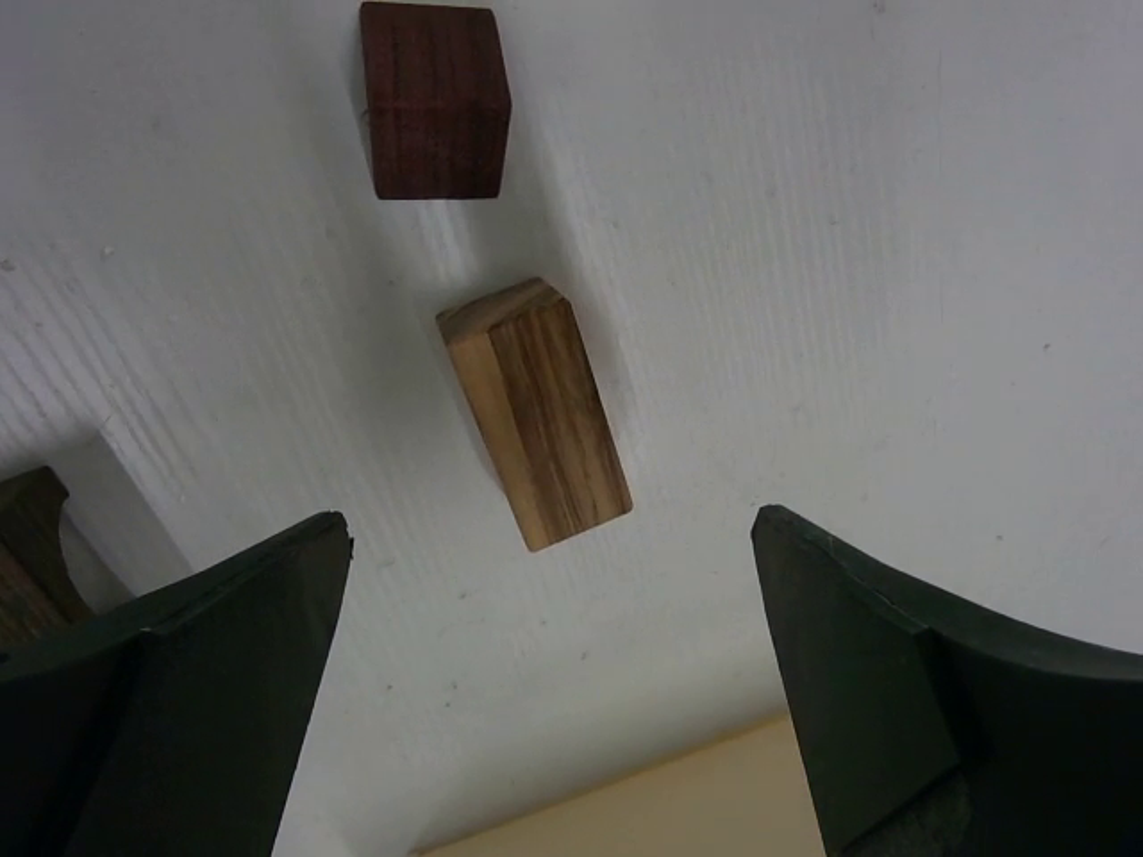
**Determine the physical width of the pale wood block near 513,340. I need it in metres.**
0.029 metres

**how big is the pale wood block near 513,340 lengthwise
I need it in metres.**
0.064 metres

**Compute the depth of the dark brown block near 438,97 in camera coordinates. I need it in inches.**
5.7 inches

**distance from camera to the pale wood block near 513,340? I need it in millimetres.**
158 millimetres

